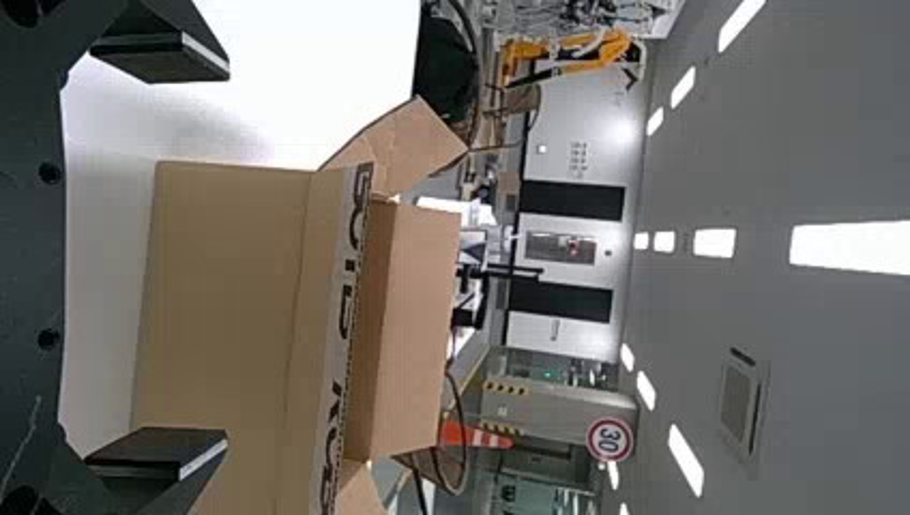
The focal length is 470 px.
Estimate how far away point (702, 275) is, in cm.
529.7
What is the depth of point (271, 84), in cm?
39.8
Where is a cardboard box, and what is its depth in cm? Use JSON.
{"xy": [262, 232], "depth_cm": 30.3}
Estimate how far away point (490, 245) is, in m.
1.588
